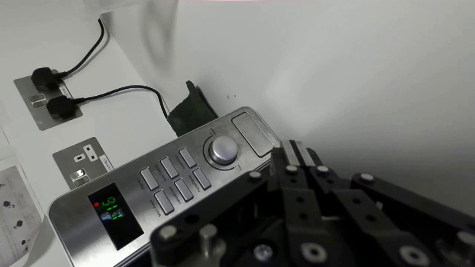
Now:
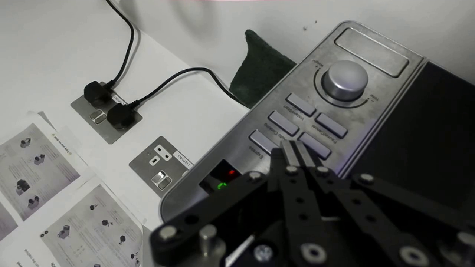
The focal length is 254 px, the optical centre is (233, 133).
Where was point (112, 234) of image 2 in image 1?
[10, 217]
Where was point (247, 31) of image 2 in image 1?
[188, 81]
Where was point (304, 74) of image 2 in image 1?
[200, 136]
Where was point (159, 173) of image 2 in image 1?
[79, 171]
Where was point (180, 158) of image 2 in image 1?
[105, 162]
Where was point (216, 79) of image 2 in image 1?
[161, 103]
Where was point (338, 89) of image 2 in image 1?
[215, 156]
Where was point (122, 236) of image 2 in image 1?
[20, 221]
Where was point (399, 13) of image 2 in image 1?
[279, 114]
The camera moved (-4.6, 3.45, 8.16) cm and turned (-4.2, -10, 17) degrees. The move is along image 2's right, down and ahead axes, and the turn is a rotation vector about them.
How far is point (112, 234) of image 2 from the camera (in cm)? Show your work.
In image 1: (10, 217)
Lens distortion: small
Without the rotation = (10, 217) rotated by (4.2, 10, -17) degrees = (108, 236)
Disparity in x = 108 - 112 = -4 px, too small to triangulate
Estimated depth ≈ 44.1 cm
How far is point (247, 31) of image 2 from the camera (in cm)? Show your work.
In image 1: (188, 81)
Lens distortion: small
Without the rotation = (188, 81) rotated by (4.2, 10, -17) degrees = (216, 72)
Disparity in y = 72 - 31 = 41 px
Pixels from centre = 72 - 133 = -61 px
Depth = (focal length * move down - pixels from centre * move ahead) / disparity = (254 * 3.45 - (-61) * 8.16) / 41 = (876.3 - (-497.76)) / 41 = 1374.06 / 41 = 33.5 cm
